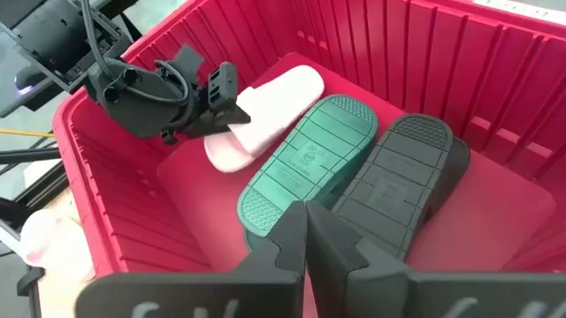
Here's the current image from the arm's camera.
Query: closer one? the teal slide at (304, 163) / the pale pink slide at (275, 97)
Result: The teal slide.
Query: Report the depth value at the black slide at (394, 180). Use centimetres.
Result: 31.9 centimetres.
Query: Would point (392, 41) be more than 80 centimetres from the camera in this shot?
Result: Nope.
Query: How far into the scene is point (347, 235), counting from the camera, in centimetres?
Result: 7.5 centimetres.
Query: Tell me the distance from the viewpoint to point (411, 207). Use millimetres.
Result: 304 millimetres.
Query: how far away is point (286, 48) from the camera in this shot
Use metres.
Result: 0.602 metres.
